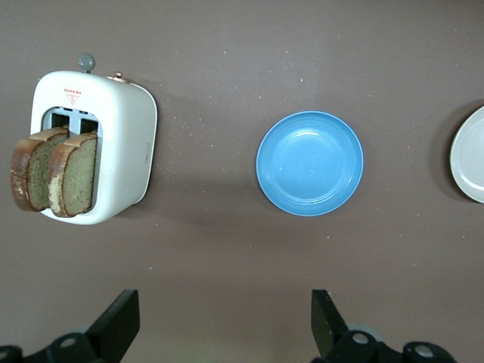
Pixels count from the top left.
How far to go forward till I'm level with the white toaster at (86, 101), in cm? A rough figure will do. Around 25 centimeters
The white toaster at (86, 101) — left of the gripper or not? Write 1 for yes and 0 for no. 1
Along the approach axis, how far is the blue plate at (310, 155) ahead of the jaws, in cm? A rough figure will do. Around 40 centimeters
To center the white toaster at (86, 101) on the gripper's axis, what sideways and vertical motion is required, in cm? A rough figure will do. Left: 21 centimeters and up: 16 centimeters
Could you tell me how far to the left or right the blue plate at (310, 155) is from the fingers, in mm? Right: 135 millimeters
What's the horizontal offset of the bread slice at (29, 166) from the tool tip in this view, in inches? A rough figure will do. Left: 10 inches
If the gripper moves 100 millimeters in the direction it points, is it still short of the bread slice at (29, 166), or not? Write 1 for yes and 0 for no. 1
